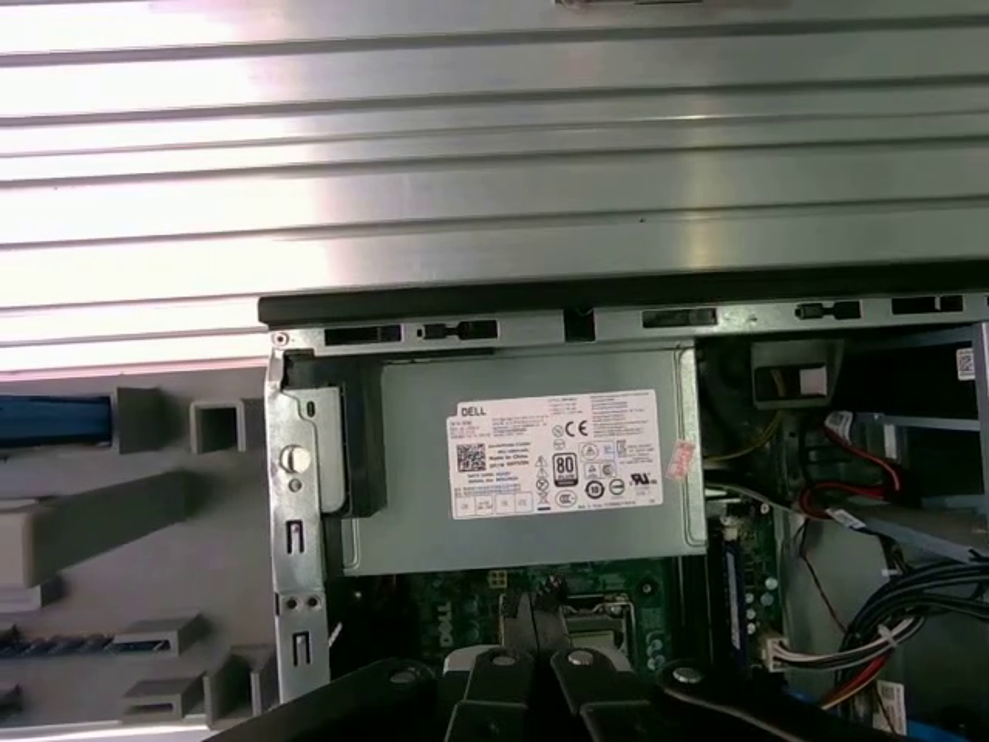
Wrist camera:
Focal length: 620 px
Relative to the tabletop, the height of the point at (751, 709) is 27.7 centimeters.
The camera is 37.8 centimeters above the tabletop.
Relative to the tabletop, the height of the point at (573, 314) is 16.3 centimeters.
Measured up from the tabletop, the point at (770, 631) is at 2.1 centimeters.
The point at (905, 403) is 10.8 centimeters above the tabletop.
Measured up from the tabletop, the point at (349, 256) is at 0.0 centimeters.
